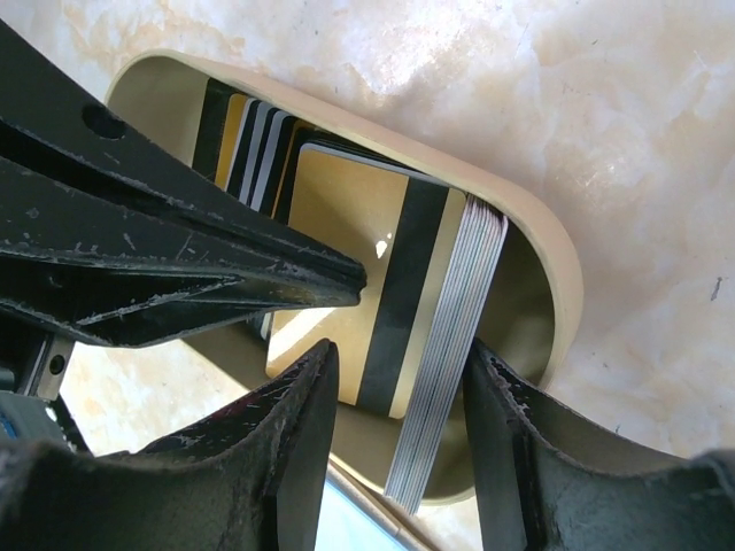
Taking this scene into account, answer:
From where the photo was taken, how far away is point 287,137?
0.174 metres

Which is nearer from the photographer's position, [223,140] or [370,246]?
[370,246]

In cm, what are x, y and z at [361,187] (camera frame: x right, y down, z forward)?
(-0.2, -2.7, 15.4)

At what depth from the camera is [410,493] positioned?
0.458 ft

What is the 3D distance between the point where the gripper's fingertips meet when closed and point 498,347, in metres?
0.039

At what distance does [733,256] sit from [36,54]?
0.177 metres

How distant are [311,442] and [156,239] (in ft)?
0.196

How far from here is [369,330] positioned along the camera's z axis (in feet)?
0.552

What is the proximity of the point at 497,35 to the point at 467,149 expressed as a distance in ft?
0.120

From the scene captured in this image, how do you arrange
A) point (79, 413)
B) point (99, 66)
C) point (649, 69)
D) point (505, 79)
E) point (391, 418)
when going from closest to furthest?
point (649, 69) < point (505, 79) < point (391, 418) < point (99, 66) < point (79, 413)

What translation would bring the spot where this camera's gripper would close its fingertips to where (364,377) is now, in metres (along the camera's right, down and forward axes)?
(-0.011, 0.014, 0.026)

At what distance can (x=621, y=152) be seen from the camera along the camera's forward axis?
0.460 ft

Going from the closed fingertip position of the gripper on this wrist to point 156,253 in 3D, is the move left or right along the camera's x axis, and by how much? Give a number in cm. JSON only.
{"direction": "left", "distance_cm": 5.9}

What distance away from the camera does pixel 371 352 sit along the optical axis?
17.1cm

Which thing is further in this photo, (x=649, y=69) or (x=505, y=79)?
(x=505, y=79)

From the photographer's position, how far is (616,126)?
0.140 metres

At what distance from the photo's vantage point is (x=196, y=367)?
267 mm

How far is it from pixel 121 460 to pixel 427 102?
154 mm

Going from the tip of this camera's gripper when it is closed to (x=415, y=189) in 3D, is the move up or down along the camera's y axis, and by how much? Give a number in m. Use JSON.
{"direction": "up", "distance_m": 0.047}

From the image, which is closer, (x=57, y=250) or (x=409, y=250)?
(x=57, y=250)

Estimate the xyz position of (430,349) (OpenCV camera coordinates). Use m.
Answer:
(0.017, 0.020, 0.132)

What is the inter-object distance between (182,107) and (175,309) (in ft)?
0.304

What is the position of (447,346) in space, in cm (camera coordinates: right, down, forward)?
(2.1, 1.8, 12.9)

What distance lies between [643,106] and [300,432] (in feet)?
0.417

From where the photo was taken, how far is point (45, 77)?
0.365 ft

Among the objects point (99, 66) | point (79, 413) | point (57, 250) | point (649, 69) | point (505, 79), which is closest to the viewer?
point (57, 250)

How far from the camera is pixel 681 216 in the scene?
0.134 m
